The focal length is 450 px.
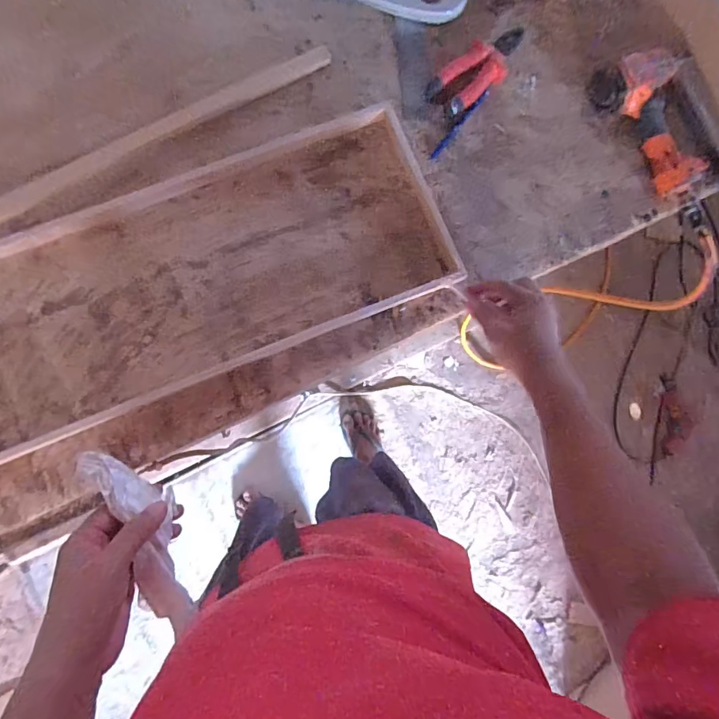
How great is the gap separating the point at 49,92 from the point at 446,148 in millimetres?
489

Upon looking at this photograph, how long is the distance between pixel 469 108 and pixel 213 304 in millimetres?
428

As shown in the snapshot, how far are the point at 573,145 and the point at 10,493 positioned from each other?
32.11 inches

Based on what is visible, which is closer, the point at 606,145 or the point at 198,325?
the point at 198,325

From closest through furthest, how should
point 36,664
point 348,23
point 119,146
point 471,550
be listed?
point 36,664 → point 119,146 → point 348,23 → point 471,550

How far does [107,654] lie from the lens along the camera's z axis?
1.213ft

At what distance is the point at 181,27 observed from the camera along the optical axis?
1.824ft

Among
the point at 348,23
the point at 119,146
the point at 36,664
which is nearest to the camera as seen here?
the point at 36,664

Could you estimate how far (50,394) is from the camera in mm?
516

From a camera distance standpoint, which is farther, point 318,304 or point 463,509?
point 463,509

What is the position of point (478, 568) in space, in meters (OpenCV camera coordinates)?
(0.351, 0.615, 1.345)

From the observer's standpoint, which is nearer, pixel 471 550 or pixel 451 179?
pixel 451 179

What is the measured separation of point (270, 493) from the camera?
1311mm

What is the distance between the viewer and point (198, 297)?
0.543m

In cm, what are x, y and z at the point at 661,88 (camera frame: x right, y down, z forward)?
(40.9, -36.7, 59.6)

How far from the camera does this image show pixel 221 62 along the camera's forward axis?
553 millimetres

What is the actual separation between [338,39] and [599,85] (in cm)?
36.3

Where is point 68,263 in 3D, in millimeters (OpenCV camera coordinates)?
(-344, -113, 530)

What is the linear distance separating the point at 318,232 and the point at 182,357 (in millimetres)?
225

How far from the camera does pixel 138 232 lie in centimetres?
53.6

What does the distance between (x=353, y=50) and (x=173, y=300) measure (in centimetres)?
40.7

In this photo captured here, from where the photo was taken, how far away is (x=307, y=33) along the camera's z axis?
0.577 m

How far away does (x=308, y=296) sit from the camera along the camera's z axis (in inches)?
21.74
